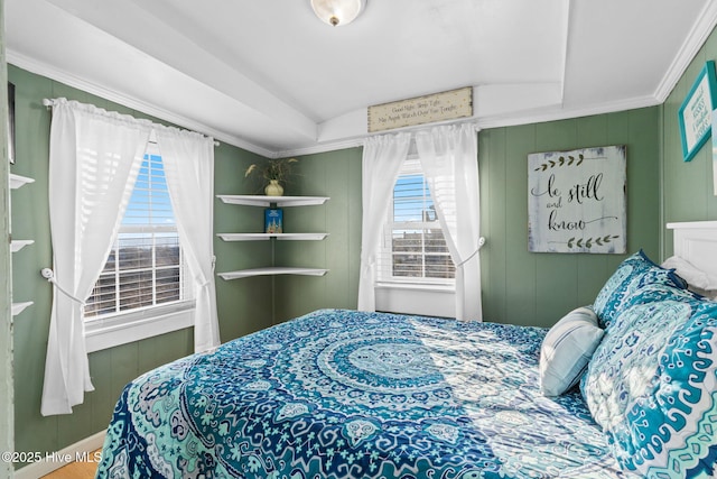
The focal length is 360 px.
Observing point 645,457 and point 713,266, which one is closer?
point 645,457

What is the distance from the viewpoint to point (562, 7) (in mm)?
1762

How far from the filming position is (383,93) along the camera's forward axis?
2.93 metres

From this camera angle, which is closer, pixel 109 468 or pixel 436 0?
pixel 109 468

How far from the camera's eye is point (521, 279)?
9.37 feet

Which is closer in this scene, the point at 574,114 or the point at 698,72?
the point at 698,72

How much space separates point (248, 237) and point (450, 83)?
226 centimetres

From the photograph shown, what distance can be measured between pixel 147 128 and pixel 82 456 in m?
2.18

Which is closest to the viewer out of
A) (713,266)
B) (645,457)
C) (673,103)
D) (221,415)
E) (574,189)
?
(645,457)

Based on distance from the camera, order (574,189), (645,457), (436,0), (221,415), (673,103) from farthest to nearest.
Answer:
(574,189) → (673,103) → (436,0) → (221,415) → (645,457)

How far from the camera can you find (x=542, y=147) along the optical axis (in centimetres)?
277

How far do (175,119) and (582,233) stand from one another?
320cm

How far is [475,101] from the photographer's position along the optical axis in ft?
9.28

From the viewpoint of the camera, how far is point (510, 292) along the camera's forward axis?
2.89 m

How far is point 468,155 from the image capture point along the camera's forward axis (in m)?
2.94

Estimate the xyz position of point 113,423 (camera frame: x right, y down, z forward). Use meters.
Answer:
(-0.96, 0.72, 1.40)

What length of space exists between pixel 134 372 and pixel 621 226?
11.9ft

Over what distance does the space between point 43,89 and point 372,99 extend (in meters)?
2.20

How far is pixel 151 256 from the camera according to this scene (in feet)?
9.01

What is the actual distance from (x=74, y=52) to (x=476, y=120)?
105 inches

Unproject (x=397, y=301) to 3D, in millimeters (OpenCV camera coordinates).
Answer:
(362, 577, 3344)

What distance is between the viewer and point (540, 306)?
2795mm

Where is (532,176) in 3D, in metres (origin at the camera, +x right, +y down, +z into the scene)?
(1.36, -0.49, 2.78)
